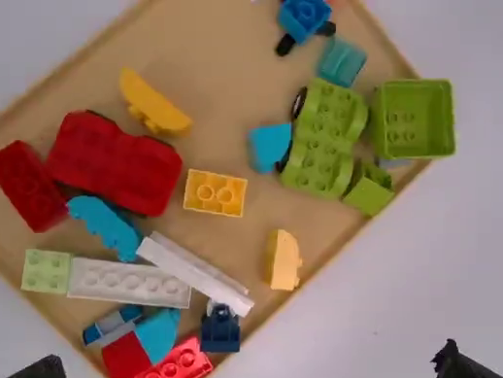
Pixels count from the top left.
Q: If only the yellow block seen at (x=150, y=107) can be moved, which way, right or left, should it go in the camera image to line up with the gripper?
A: right
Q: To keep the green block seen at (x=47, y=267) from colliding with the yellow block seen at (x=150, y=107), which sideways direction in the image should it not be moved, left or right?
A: right
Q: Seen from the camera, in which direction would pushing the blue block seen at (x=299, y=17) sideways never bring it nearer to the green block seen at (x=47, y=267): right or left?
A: right
